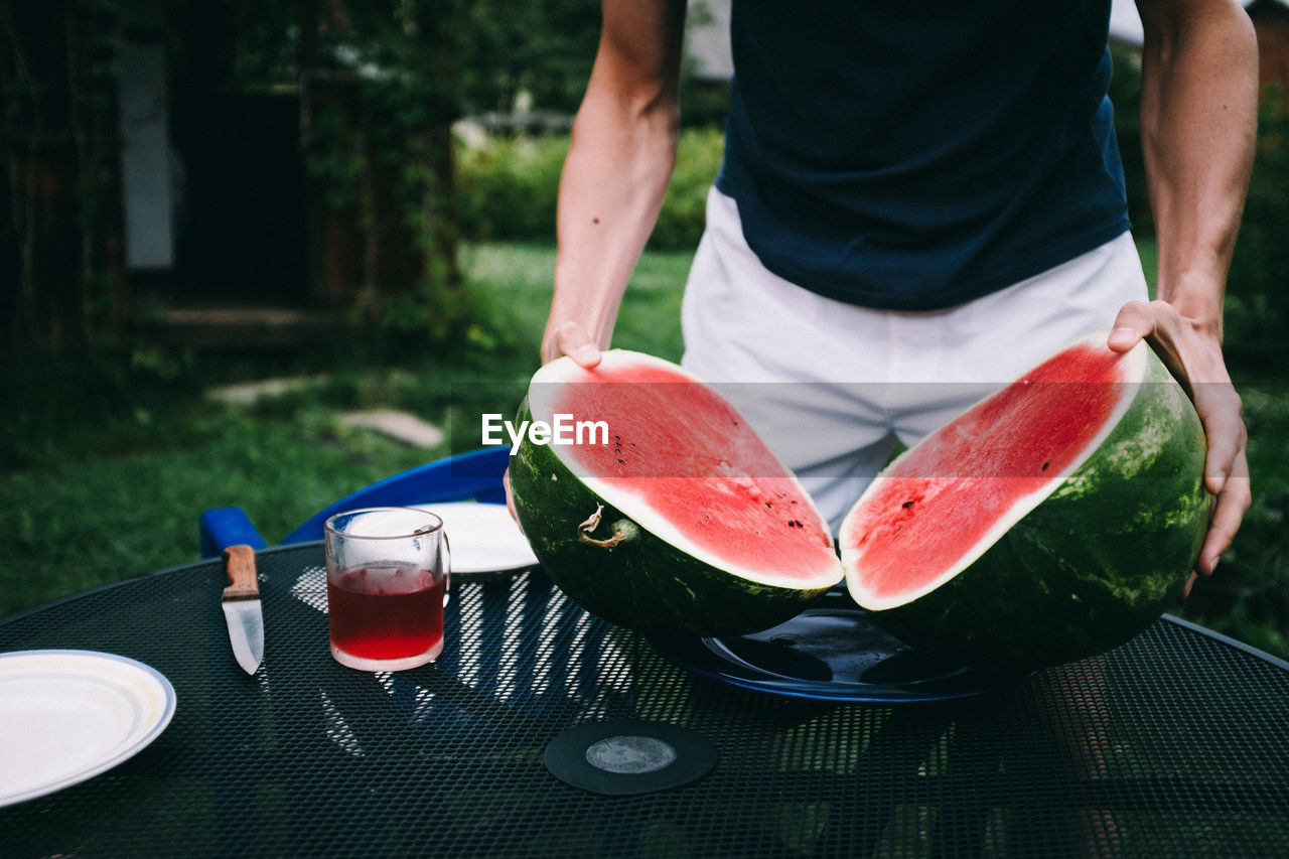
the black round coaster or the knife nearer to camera black round coaster
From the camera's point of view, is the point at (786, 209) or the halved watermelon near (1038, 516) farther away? point at (786, 209)
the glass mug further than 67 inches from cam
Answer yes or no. No
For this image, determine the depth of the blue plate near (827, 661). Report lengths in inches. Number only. 41.5
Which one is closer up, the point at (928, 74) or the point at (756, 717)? point at (756, 717)
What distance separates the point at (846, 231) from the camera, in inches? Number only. 54.8
